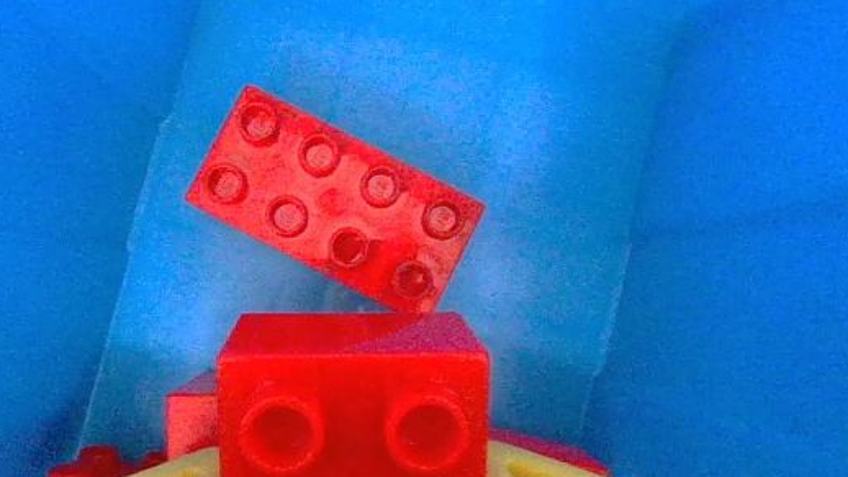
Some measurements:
[request] From end to end, how long is the red two-by-four brick @ x=336, y=220?
[reply] ~6.2 centimeters.
[request] How wide is the red two-by-four brick @ x=336, y=220 where the fingers would close on it?
[reply] ~3.1 centimeters.
[request] Nearer to camera: the red two-by-four brick @ x=336, y=220, or the red two-by-two brick @ x=352, y=471?
[reply] The red two-by-two brick.
